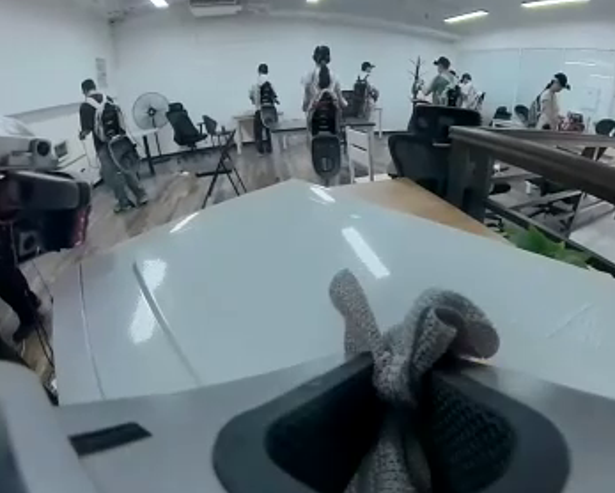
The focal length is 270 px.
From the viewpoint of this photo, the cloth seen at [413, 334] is 9 cm away.
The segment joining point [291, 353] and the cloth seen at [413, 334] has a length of 8 cm.
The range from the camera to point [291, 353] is 15 cm.
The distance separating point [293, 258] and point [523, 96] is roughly 617 cm.
